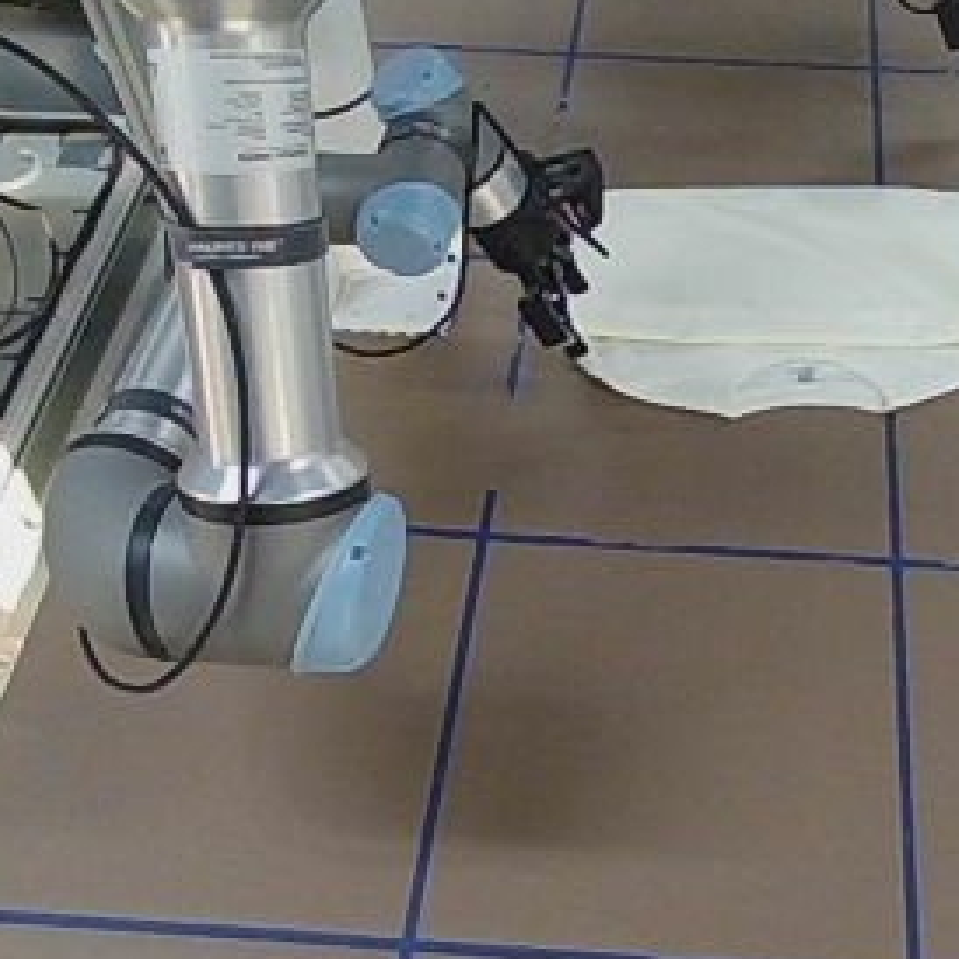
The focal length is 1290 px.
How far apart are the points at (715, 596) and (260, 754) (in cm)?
43.1
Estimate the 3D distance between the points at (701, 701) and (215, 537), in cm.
49.9
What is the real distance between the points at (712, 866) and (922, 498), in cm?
44.3
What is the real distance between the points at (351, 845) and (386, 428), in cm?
45.8
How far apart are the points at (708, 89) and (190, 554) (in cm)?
113.0
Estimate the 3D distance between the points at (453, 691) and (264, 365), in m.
0.465
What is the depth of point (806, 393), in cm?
135.3
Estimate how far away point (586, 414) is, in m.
1.344
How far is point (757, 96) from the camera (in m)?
1.657
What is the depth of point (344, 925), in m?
1.029
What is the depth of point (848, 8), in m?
1.780
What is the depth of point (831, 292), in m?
1.443
